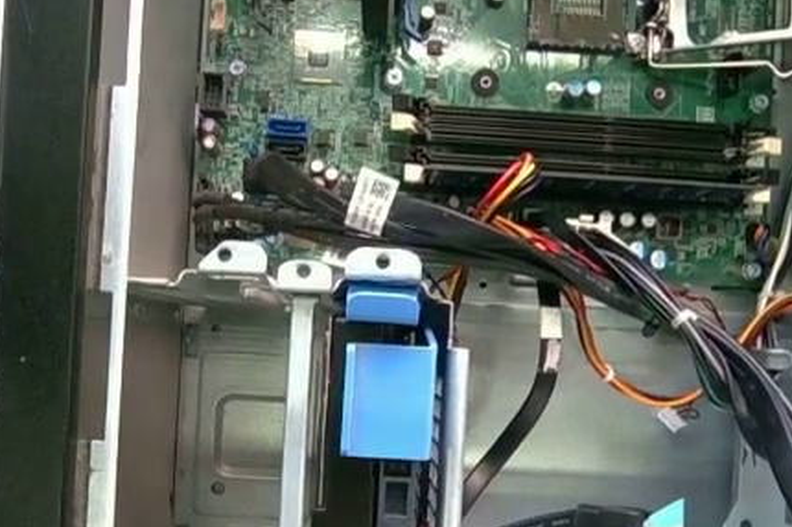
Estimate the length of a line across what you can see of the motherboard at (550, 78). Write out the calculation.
Real size ≈ 24.2 cm
Opposite edges: (204, 67), (773, 86)
Size in pixels = √((773 - 204)² + (86 - 67)²) = 569 px
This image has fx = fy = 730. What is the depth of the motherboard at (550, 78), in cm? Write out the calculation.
Depth = focal length · real size / size in pixels = 730 · 24.2 / 569 = 31.0 cm
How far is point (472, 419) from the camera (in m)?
0.323
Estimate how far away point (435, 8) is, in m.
0.308
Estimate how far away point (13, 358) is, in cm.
14.9
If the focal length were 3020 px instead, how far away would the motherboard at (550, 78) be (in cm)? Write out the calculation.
Depth = focal length · real size / size in pixels = 3020 · 24.2 / 569 = 128.4 cm
